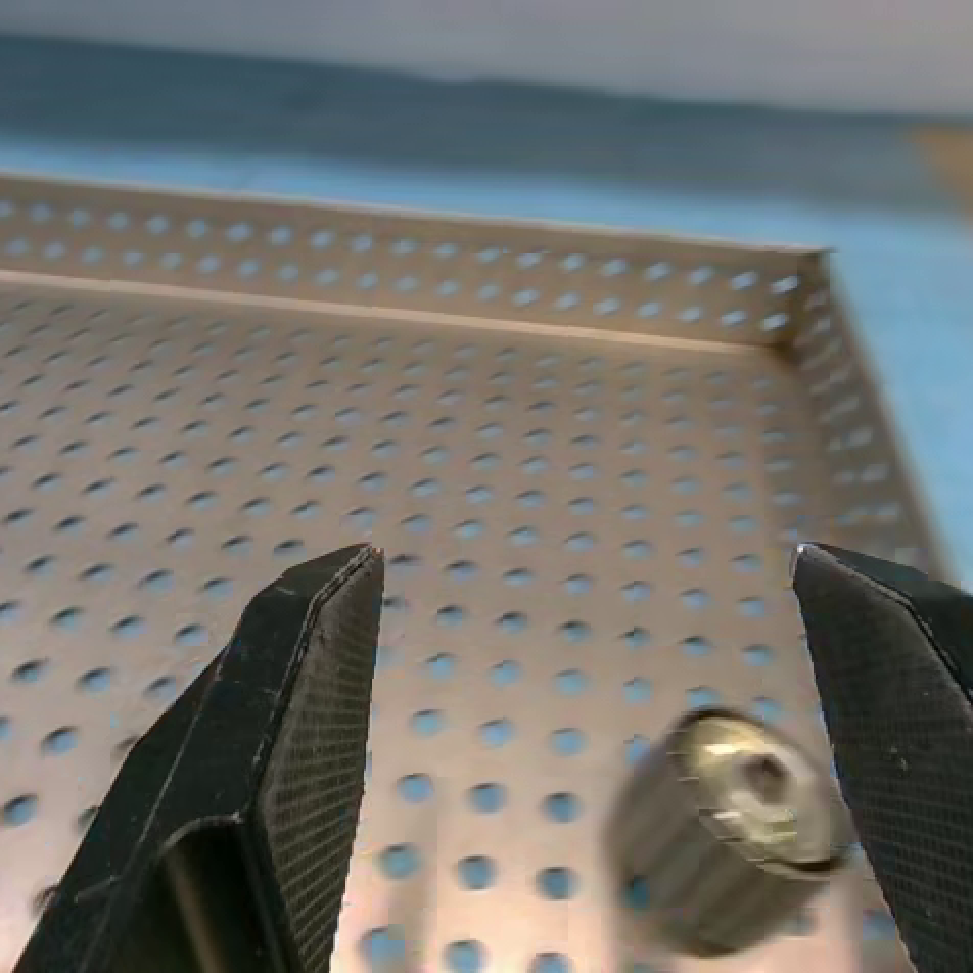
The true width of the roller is 0.040 metres.
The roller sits 0.134 metres from the camera.
